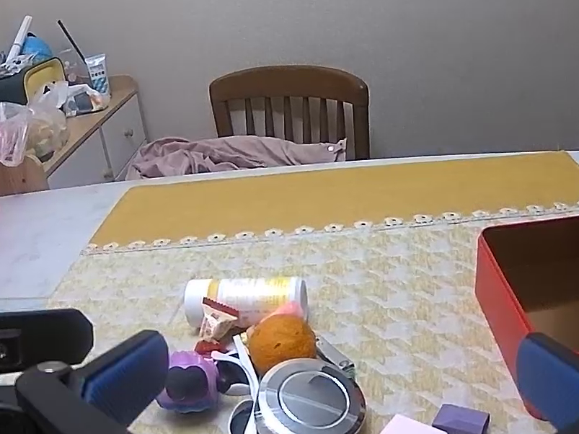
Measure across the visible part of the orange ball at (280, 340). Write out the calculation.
Actual size ≈ 5.2 cm
Edges: (248, 351), (312, 330)
Apparent size = sqrt((312 - 248)^2 + (351 - 330)^2) = 67 px
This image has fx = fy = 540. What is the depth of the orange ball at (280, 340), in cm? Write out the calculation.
Depth = focal length * actual size / apparent size = 540 * 5.2 / 67 = 41.9 cm
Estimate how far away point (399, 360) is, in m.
0.43
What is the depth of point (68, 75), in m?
1.22
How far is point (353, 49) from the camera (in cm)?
138.6
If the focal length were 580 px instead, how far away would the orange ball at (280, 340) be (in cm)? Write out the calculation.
Depth = focal length * actual size / apparent size = 580 * 5.2 / 67 = 45.0 cm
